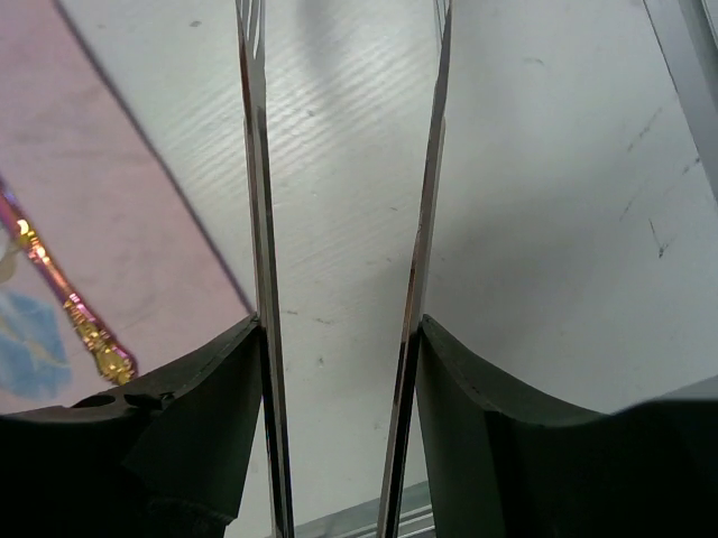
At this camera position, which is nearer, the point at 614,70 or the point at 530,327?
the point at 614,70

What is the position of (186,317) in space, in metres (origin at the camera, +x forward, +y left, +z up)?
(0.269, 0.106, -0.026)

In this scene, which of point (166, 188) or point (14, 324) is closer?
point (166, 188)

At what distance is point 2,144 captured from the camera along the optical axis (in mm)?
249

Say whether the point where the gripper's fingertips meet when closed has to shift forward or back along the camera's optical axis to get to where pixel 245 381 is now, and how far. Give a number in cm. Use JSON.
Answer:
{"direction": "back", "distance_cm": 3.0}

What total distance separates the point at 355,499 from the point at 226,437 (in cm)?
22.6

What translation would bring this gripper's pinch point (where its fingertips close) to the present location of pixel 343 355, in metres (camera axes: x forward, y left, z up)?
(0.117, 0.003, -0.032)

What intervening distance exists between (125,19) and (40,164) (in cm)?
9.6

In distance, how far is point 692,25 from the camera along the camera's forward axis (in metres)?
0.20

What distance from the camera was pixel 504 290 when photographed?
9.59 inches

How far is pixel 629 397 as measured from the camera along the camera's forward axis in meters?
0.25

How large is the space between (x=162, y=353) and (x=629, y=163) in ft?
0.94

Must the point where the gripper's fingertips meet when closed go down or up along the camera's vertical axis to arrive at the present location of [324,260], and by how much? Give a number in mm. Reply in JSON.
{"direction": "up", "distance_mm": 25}

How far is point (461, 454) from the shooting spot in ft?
0.27

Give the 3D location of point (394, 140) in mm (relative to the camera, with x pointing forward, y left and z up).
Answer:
(228, -18, 70)

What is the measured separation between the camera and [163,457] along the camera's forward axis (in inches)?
2.78

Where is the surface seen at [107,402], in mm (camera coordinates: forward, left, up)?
(75, 43, -22)

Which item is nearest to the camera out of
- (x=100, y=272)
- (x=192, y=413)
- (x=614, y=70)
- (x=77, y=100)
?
(x=192, y=413)

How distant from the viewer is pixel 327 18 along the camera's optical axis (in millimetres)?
215

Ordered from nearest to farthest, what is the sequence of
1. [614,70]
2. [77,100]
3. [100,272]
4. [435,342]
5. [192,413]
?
1. [192,413]
2. [435,342]
3. [614,70]
4. [77,100]
5. [100,272]

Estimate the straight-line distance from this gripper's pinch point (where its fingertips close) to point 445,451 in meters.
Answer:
0.06

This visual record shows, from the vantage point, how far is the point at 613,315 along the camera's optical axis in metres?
0.24

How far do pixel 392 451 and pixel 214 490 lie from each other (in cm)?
20.4

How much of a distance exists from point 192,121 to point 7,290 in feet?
0.55

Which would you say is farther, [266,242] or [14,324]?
[14,324]

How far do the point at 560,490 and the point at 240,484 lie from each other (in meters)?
0.09

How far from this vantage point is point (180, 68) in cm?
22.9
